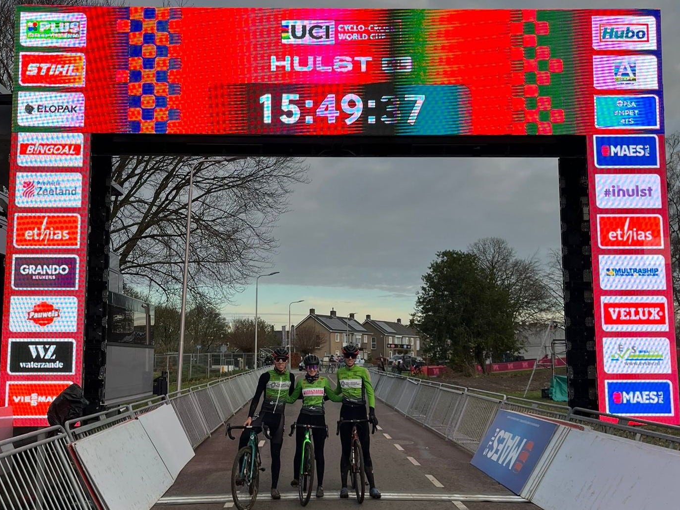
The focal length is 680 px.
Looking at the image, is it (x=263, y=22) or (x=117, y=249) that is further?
(x=117, y=249)

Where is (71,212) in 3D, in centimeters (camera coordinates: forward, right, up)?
(1129, -447, 71)

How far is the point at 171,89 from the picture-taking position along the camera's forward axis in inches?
457

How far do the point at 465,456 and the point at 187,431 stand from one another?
5.37 meters

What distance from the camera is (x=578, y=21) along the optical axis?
11837mm

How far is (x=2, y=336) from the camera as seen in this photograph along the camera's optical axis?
1082cm

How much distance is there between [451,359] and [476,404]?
39655 millimetres

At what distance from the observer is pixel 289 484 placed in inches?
392

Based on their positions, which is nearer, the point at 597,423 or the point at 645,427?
the point at 597,423

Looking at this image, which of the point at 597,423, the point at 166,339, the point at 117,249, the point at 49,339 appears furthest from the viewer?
the point at 166,339

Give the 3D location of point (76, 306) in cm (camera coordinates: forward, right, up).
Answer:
(1105, -430, -84)

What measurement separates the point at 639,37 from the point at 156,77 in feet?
27.3

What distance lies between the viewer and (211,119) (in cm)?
1159

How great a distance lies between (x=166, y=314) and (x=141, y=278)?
91.6ft

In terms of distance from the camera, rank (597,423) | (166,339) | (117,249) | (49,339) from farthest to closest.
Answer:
(166,339)
(117,249)
(49,339)
(597,423)

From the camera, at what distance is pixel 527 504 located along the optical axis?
8515 mm

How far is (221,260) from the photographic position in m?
27.4

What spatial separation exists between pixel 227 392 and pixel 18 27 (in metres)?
12.8

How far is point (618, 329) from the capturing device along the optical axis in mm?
11300

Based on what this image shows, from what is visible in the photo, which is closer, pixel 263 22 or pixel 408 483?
pixel 408 483

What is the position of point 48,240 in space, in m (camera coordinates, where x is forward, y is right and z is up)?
(11.13, -4.79, 0.23)

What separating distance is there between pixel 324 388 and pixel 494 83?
240 inches

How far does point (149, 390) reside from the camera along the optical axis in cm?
1962
